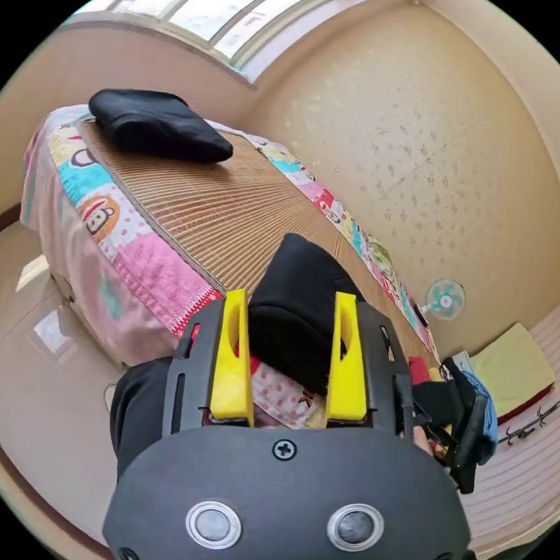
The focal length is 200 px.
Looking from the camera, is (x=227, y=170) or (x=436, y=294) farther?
(x=436, y=294)

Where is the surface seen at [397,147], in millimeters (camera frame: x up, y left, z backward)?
(1102, -927, -1250)

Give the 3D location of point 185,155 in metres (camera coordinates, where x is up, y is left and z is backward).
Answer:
(0.310, 0.236, -0.414)

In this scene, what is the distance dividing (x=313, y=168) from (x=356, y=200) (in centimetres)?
47.2

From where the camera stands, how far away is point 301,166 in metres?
1.496

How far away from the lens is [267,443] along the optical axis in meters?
0.044

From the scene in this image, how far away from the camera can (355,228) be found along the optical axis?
4.987 feet

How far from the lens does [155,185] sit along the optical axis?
30.0 cm

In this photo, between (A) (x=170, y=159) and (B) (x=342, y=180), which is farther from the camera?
(B) (x=342, y=180)

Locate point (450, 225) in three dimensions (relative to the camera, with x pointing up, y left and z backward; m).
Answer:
(0.521, -1.484, -1.327)

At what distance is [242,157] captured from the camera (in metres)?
0.718

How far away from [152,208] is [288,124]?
1739 millimetres

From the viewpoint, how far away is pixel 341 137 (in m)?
1.378

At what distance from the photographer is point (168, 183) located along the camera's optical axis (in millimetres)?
329

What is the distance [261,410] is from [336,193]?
5.718 feet

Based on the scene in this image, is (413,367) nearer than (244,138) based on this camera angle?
Yes

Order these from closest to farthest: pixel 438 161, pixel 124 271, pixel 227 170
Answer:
1. pixel 124 271
2. pixel 227 170
3. pixel 438 161

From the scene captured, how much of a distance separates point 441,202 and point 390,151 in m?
0.612

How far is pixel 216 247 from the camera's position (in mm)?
342

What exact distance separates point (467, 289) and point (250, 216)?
2.196 metres

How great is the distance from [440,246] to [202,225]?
194.5 cm

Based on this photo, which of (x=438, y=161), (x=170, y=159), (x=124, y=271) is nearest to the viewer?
(x=124, y=271)

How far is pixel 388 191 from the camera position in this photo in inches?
56.86
